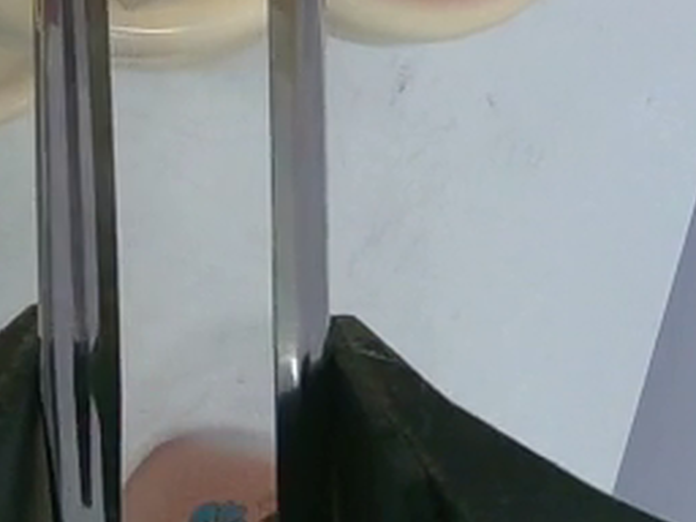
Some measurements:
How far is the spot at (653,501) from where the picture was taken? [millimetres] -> 646 millimetres
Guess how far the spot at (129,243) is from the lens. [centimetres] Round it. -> 37 centimetres
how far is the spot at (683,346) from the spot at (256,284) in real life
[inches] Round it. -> 13 inches
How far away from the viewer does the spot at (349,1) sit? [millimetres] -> 221 millimetres
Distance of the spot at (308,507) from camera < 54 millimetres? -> no
